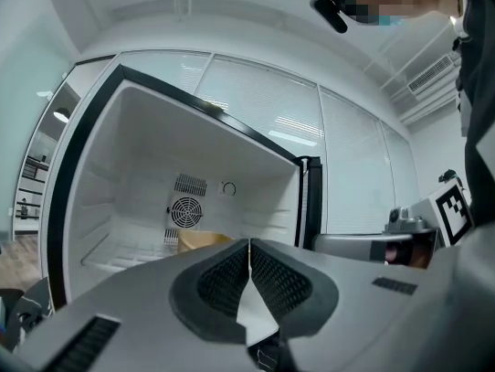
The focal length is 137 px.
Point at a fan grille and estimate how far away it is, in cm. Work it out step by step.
Position in the image: (184, 212)
Endpoints: (175, 224), (198, 201)
Apparent size = √((198 - 175)² + (224 - 201)²) = 33 px
True size ≈ 8.5 cm
Depth = focal length · true size / apparent size = 137 · 8.5 / 33 = 35.3 cm
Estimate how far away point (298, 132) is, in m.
0.99
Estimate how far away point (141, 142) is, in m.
0.25
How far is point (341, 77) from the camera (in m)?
1.40
